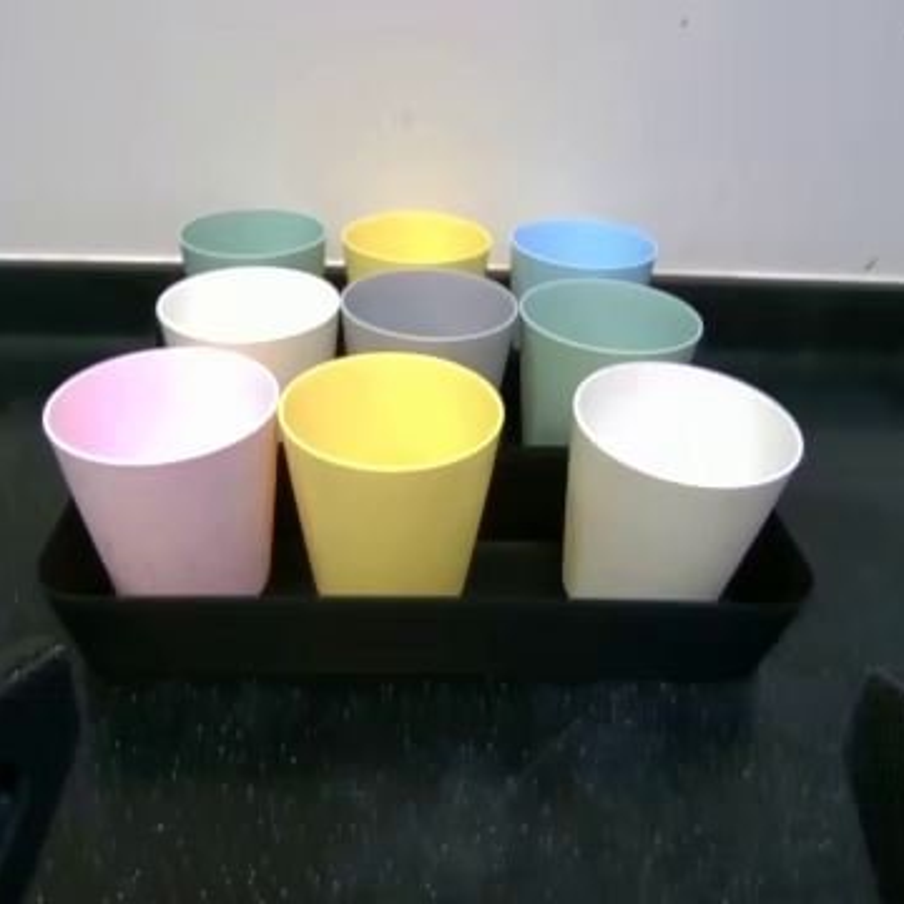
The breadth of the yellow cup seen at (390, 415) is about 62 mm.
The pink cup seen at (161, 415) has a width of 64 mm.
The z-distance from the camera to the yellow cup seen at (390, 415) is 302 mm.
